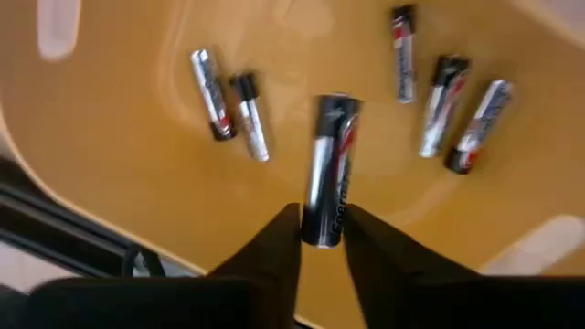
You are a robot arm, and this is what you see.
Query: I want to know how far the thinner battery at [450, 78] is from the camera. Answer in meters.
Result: roughly 0.14 metres
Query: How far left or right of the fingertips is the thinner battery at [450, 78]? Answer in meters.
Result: right by 0.06 metres
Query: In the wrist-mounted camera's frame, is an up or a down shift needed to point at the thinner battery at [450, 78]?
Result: up
